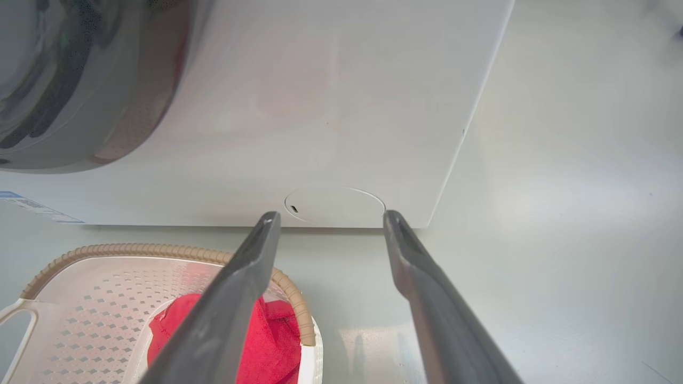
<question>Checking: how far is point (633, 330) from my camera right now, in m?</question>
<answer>About 0.244 m</answer>
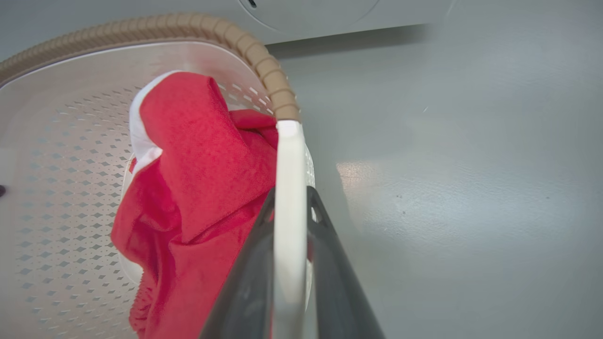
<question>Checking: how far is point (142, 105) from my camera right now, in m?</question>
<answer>About 0.144 m</answer>
